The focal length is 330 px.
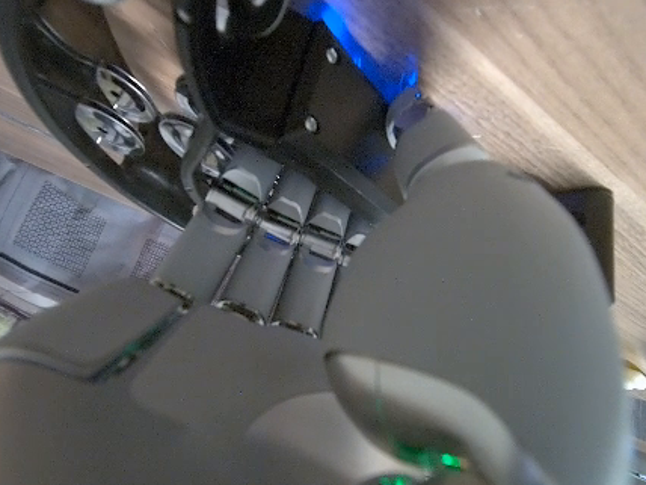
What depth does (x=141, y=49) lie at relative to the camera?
0.531ft

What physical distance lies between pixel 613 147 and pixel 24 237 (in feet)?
2.381

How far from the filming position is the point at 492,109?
126 millimetres

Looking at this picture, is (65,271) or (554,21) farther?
(65,271)

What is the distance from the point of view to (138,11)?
14.1cm

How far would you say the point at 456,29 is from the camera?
103 millimetres

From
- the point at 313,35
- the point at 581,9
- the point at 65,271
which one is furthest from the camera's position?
the point at 65,271

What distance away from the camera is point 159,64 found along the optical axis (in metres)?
0.168

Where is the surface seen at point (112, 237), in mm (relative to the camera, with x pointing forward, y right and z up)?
(599, -377, 7)

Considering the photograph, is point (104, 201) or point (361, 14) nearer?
point (361, 14)

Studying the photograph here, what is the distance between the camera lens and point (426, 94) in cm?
12.8

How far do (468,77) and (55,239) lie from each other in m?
0.674

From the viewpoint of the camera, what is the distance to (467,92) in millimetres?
123

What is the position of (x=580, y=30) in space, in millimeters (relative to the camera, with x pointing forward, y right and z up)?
(92, 70, 53)

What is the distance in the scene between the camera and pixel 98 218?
593 millimetres

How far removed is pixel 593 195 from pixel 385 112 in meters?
0.098

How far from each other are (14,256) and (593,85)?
0.726 metres

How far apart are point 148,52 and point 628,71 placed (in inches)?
7.40

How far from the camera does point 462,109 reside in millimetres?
131

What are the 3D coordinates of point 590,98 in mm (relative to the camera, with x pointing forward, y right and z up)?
(110, 87, 43)

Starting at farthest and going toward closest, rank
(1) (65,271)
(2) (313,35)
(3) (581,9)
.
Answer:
(1) (65,271) → (2) (313,35) → (3) (581,9)
